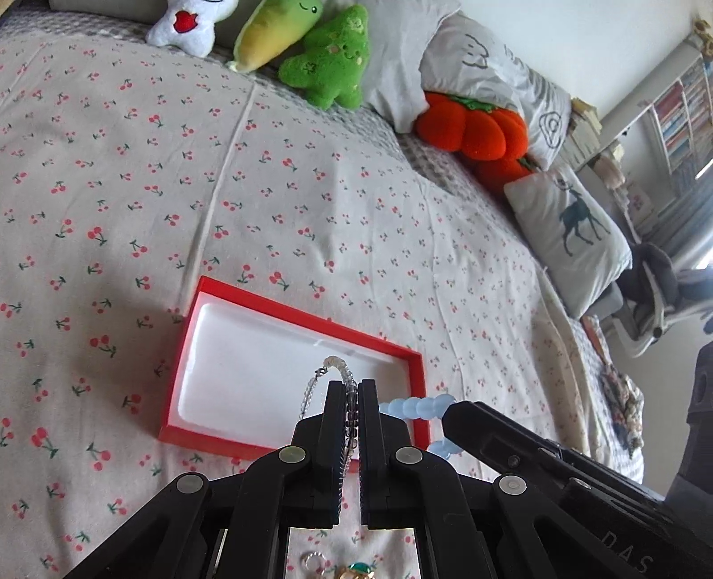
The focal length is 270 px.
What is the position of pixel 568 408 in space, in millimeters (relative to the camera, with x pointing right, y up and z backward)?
(348, -179, -435)

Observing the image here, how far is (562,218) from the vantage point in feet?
2.318

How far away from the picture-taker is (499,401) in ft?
1.270

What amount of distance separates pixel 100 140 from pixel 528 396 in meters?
0.619

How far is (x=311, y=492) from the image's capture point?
0.069 metres

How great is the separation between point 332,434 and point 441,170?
0.699 metres

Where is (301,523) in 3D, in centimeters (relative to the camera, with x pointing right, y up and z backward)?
(-1.3, -5.4, -6.5)

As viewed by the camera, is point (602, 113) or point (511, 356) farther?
point (602, 113)

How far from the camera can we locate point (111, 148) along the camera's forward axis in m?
0.219

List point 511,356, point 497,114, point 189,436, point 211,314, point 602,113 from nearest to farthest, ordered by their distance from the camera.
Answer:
point 189,436
point 211,314
point 511,356
point 497,114
point 602,113

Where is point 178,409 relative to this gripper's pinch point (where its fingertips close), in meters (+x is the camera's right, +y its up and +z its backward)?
(-0.095, -0.024, -0.018)

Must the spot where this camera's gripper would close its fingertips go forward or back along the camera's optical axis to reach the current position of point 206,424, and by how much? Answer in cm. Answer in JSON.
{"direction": "forward", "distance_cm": 2.7}

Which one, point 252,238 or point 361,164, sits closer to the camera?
point 252,238

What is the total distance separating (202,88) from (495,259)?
1.683 feet

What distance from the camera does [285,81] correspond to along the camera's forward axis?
0.456 m

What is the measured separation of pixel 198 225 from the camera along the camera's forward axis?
253 mm

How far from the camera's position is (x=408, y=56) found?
566 mm

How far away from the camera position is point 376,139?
560mm

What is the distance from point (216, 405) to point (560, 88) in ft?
4.526

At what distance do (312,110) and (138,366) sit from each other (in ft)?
1.540

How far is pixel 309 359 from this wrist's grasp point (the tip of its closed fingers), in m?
0.097

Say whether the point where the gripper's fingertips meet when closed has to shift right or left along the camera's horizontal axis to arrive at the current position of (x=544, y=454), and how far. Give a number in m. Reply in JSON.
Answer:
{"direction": "right", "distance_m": 0.069}

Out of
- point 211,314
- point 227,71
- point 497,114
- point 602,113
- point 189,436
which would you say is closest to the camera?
point 189,436

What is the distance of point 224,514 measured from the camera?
0.202 feet

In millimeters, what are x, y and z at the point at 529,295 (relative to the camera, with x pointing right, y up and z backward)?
(332, 8, -569)

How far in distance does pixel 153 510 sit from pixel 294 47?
61.9cm

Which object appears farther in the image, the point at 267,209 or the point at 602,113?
the point at 602,113
